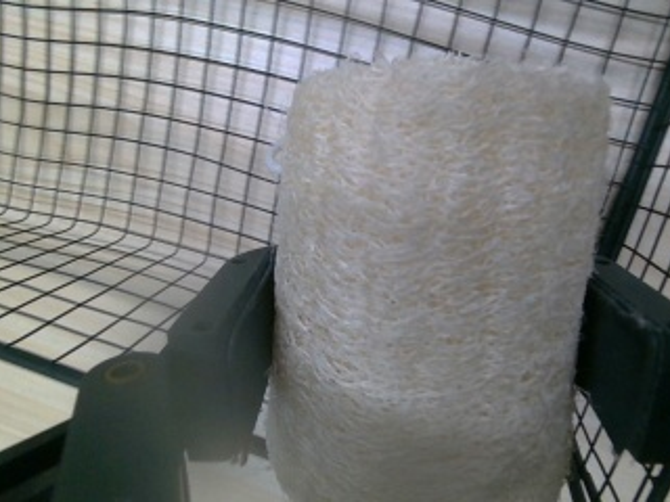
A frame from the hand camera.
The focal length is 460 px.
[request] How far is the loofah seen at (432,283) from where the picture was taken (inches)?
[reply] It's 2.6 in away.
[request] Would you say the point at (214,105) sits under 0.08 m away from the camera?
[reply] no
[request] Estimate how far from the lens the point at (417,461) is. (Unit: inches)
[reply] Close to 2.8 in.
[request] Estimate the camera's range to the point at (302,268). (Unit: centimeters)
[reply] Maybe 7.6 cm.
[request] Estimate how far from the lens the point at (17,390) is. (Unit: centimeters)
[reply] About 25.2 cm from the camera.
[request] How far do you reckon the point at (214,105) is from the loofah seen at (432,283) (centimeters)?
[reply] Roughly 14.8 cm.
